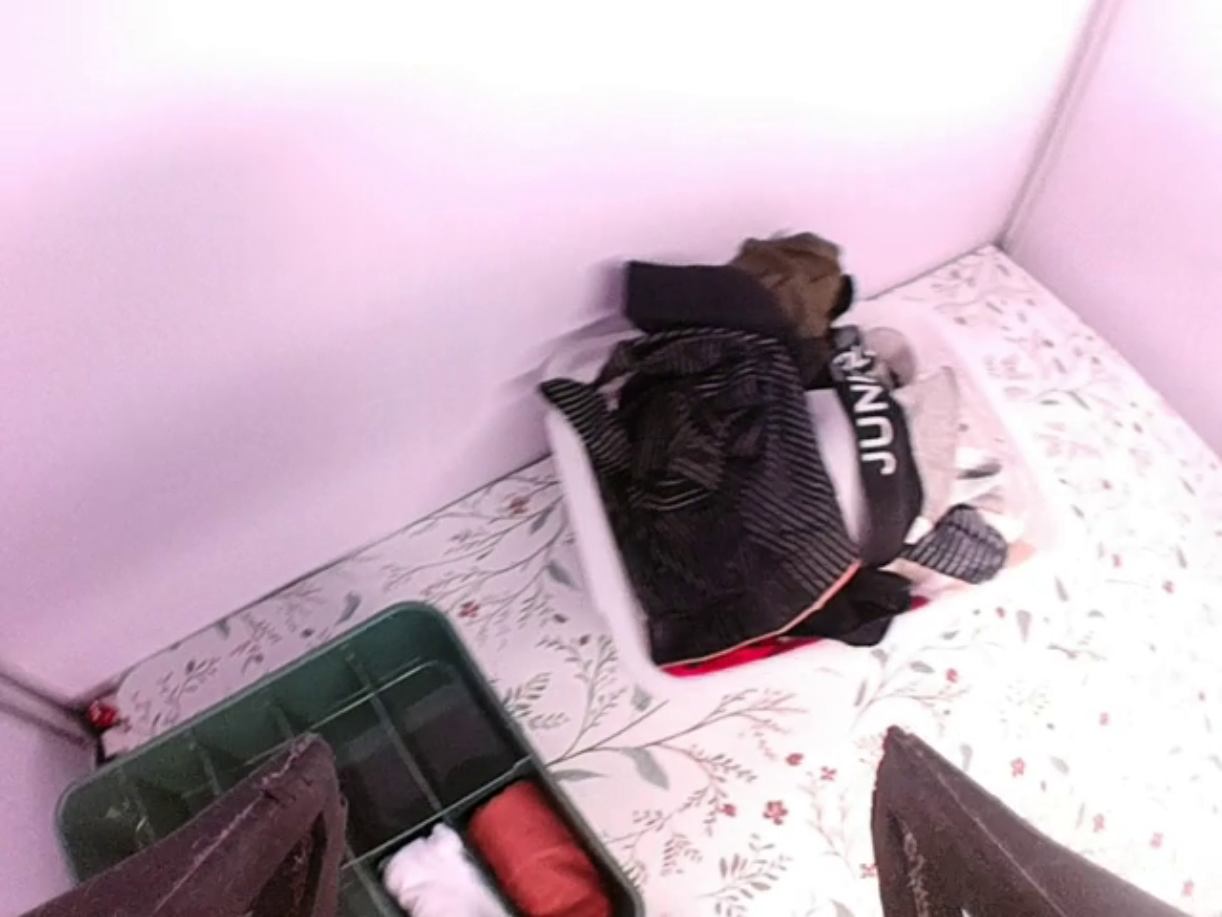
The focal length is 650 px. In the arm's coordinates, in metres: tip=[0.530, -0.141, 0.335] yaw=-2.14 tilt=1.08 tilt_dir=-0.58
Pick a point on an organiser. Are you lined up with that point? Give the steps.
Organiser: at (417, 730)
Where the gripper would land, going straight down: (592, 836)
Error right in the picture ~ -0.117 m
Error up in the picture ~ 0.068 m
Picture right, in the arm's axes = (cos(yaw), sin(yaw)) = (cos(-2.14), sin(-2.14)) = (-0.539, -0.842)
Picture up, in the arm's axes = (-sin(yaw), cos(yaw)) = (0.842, -0.539)
Move = error right * picture right + error up * picture up = -0.117 * (-0.539, -0.842) + 0.068 * (0.842, -0.539) = (0.120, 0.062) m
Goal = tip + move = (0.530, -0.141) + (0.120, 0.062) = (0.650, -0.079) m
Length of the move = sqrt(0.120**2 + 0.062**2) = 0.135 m
Lined up (within 0.02 m)? 0.135 >= 0.02, so no
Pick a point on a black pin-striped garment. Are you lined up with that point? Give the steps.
Black pin-striped garment: at (718, 497)
Where the gripper would land, going straight down: (592, 836)
Error right in the picture ~ 0.072 m
Error up in the picture ~ 0.186 m
Picture right, in the arm's axes = (cos(yaw), sin(yaw)) = (cos(-2.14), sin(-2.14)) = (-0.539, -0.842)
Picture up, in the arm's axes = (-sin(yaw), cos(yaw)) = (0.842, -0.539)
Move = error right * picture right + error up * picture up = 0.072 * (-0.539, -0.842) + 0.186 * (0.842, -0.539) = (0.118, -0.161) m
Goal = tip + move = (0.530, -0.141) + (0.118, -0.161) = (0.648, -0.302) m
Length of the move = sqrt(0.118**2 + (-0.161)**2) = 0.200 m
Lined up (within 0.02 m)? 0.200 >= 0.02, so no
